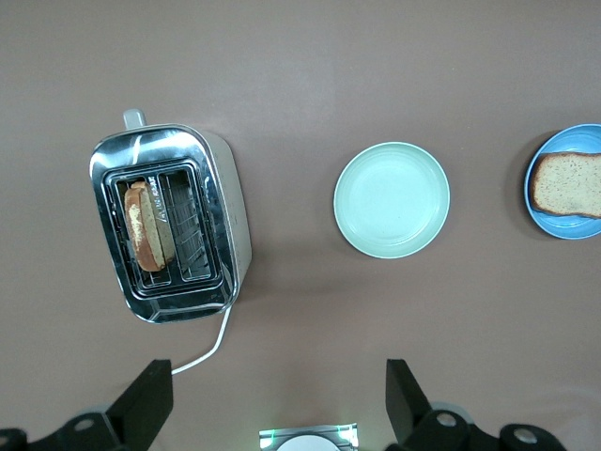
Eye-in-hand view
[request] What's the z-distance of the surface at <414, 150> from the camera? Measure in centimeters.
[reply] 60.4 cm
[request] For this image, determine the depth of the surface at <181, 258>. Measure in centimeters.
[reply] 46.3 cm
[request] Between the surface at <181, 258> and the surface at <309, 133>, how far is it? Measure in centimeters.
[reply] 29.5 cm
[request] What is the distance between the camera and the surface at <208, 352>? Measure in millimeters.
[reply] 680 mm
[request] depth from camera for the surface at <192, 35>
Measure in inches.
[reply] 22.5 in
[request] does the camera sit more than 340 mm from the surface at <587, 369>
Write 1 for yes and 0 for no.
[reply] 1
